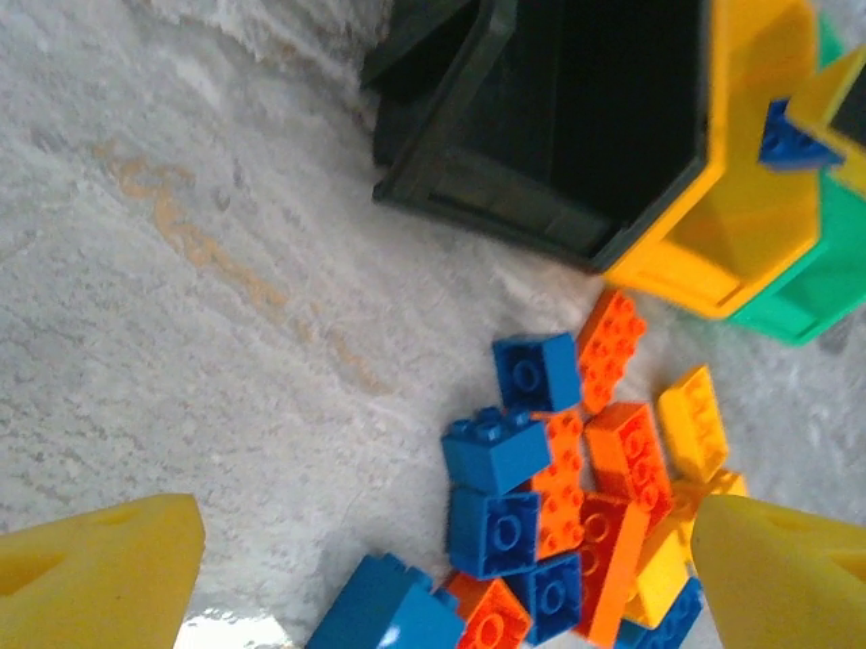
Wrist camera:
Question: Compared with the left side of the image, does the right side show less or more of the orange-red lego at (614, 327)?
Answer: more

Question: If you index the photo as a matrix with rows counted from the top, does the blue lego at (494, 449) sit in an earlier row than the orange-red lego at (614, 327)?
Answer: no

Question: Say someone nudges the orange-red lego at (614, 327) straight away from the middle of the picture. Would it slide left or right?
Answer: right

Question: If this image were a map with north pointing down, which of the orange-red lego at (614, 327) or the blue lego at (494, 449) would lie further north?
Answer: the blue lego

